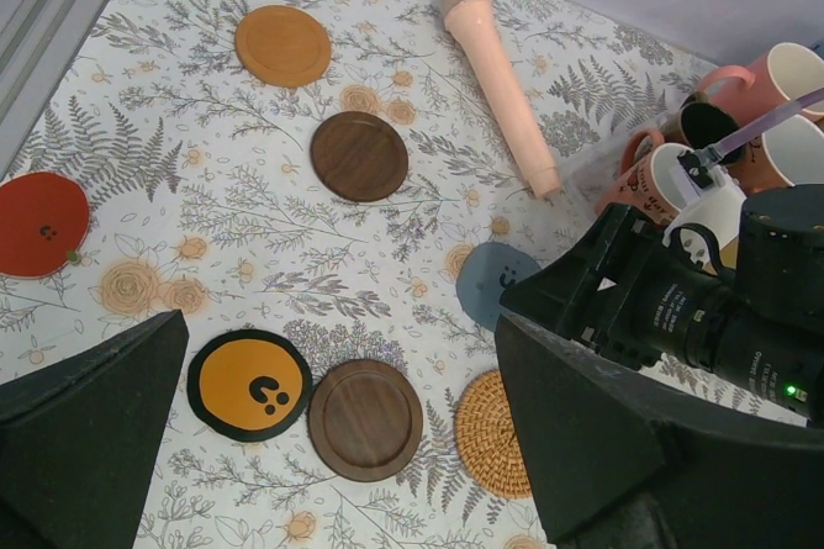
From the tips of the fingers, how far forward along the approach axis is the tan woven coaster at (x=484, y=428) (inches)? About 3.4 inches.
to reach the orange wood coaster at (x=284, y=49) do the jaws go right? No
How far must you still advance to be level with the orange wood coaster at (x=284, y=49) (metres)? It's 0.388 metres.
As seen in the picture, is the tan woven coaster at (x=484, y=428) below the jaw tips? Yes.
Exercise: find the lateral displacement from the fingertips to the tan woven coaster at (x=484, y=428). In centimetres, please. Approximately 11.1 centimetres to the right.
